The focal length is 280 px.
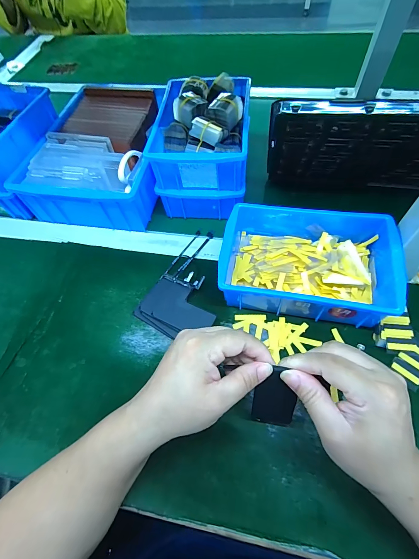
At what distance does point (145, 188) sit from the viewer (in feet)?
1.401

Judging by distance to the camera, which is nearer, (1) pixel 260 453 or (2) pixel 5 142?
(1) pixel 260 453

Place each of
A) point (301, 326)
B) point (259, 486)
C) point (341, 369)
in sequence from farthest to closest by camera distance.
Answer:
point (301, 326) → point (259, 486) → point (341, 369)

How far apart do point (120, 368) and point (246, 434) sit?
0.164 metres

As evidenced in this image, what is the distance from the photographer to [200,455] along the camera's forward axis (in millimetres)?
289

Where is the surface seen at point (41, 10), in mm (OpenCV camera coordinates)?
(-587, -939, 986)

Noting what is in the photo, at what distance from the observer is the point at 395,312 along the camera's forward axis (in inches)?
11.46

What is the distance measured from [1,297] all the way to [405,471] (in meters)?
0.498

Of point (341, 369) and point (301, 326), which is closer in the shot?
point (341, 369)

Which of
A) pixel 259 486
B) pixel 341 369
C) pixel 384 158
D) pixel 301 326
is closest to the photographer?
pixel 341 369

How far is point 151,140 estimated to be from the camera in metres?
0.388

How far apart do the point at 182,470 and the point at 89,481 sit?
10.4 cm

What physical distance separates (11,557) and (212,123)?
47.8cm

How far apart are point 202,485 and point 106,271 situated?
298 millimetres

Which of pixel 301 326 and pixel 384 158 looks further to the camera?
pixel 384 158

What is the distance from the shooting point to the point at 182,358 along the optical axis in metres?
0.210

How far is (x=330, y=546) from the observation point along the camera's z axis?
0.248 meters

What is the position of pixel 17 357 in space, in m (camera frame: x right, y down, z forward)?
(-0.243, 0.099, 0.358)

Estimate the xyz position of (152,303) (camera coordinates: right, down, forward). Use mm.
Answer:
(-75, 31, 369)

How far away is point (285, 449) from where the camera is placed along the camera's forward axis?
0.946ft

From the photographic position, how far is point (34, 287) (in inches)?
16.31

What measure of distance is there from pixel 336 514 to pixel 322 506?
0.012 m

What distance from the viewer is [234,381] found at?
0.213 meters
